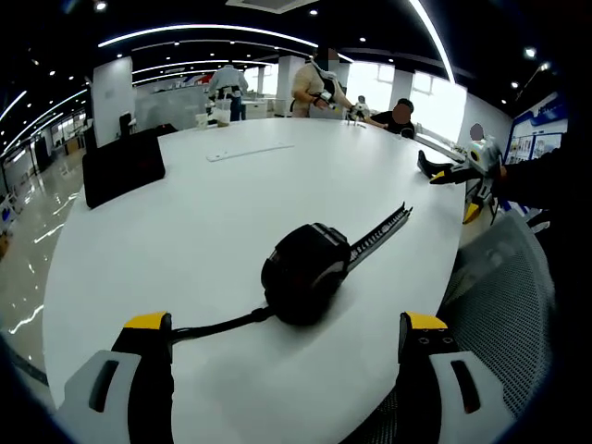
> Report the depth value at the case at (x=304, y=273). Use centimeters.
14.1
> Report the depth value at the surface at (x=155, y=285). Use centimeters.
18.9
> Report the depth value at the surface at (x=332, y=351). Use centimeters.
16.0
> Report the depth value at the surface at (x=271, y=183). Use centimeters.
41.2
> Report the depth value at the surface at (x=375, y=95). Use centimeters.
437.5
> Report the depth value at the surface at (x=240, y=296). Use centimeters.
20.1
